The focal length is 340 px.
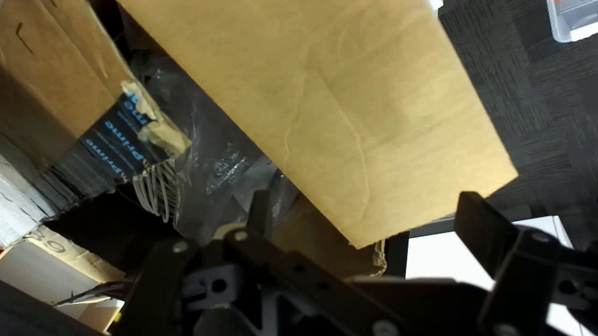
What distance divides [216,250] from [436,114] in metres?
0.128

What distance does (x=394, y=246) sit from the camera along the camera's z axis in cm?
28.3

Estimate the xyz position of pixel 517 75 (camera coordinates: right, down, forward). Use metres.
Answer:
(0.807, -0.352, 1.280)

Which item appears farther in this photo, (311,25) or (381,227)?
(381,227)

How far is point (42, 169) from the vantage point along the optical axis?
0.266m

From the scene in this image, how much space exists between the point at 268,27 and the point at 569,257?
147mm

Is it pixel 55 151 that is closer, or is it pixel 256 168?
pixel 55 151

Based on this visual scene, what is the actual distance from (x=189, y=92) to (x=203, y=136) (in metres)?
0.035

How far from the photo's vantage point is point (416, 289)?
94 millimetres

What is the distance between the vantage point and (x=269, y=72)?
16.9cm

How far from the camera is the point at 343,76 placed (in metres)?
0.168

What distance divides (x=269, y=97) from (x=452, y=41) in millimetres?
1305

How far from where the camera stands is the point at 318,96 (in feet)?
0.576

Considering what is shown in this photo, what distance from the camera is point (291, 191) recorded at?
0.352 meters

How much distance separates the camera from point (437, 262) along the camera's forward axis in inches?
79.24

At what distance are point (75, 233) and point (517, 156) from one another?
1665 mm

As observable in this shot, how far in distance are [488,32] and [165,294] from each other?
55.68 inches

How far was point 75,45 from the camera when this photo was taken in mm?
169

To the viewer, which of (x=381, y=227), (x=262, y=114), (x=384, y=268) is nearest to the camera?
(x=262, y=114)

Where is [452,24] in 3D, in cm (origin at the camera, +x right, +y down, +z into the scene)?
(53.8, -51.8, 122.4)

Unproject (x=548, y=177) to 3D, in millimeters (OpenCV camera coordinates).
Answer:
(1110, 34, 1543)

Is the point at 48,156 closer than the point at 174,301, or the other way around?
the point at 174,301

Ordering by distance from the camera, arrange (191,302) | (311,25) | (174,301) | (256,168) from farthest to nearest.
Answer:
(256,168) → (311,25) → (191,302) → (174,301)
